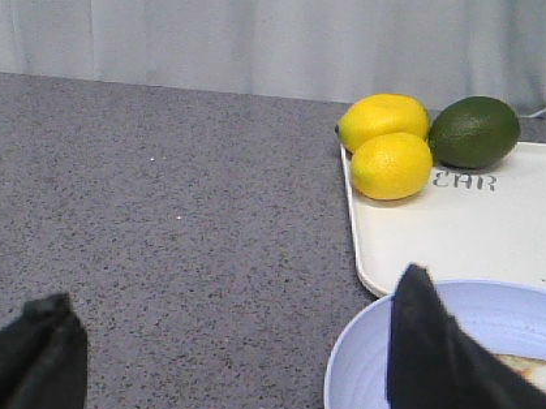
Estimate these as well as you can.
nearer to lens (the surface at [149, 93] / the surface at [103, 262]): The surface at [103, 262].
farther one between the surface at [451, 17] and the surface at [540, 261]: The surface at [451, 17].
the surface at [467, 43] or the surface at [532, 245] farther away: The surface at [467, 43].
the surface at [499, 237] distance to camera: 525 millimeters.
